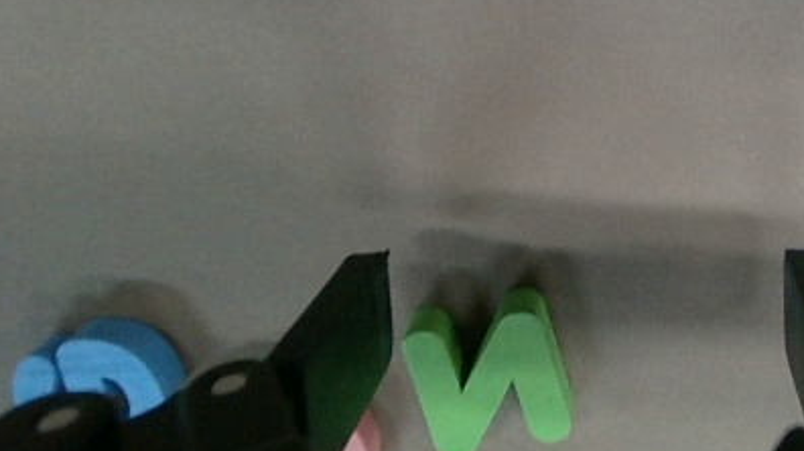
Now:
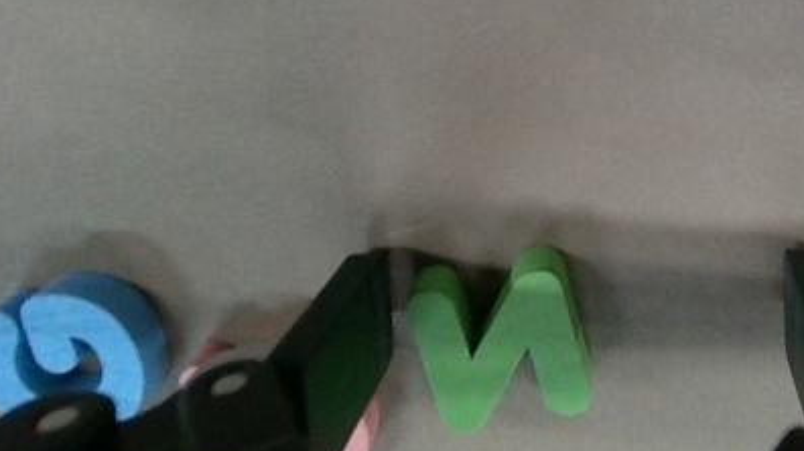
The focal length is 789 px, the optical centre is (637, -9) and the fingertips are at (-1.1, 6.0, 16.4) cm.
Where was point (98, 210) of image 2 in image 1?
[123, 257]
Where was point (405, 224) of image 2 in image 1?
[403, 252]
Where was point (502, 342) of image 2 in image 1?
[489, 376]
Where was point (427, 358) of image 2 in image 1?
[421, 392]
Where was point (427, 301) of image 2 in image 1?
[421, 340]
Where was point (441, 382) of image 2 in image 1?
[435, 414]
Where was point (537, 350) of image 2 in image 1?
[521, 383]
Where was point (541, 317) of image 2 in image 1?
[524, 353]
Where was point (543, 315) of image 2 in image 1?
[526, 351]
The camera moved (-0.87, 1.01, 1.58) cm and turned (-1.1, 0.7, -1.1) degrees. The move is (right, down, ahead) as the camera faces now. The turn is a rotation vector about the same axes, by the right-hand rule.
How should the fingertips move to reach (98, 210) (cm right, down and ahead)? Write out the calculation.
In image 1: (123, 257)
Lens distortion: small, but the parallax is too slight for a reliable depth
Estimated depth ≈ 14.8 cm
Right of the camera ≈ -10.3 cm
Down from the camera ≈ 4.2 cm
From the fingertips = (right, down, depth) − fingertips = (-10.3, 4.2, 14.8) − (-1.1, 6.0, 16.4) = (-9.2, -1.8, -1.6) cm
Would closing now pinch that exact spot? no
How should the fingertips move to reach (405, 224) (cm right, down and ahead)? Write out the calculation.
In image 1: (403, 252)
Lens distortion: too large to triangulate
Estimated depth ≈ 14.9 cm
Right of the camera = (x − centre x) × depth ÷ focal length = (405 − 637) × 14.9 ÷ 789 = -4.4 cm
Down from the camera = (y − centre y) × depth ÷ focal length = (224 − (-9)) × 14.9 ÷ 789 = 4.4 cm
From the fingertips = (right, down, depth) − fingertips = (-4.4, 4.4, 14.9) − (-1.1, 6.0, 16.4) = (-3.3, -1.6, -1.5) cm
Would closing now pinch that exact spot? maybe
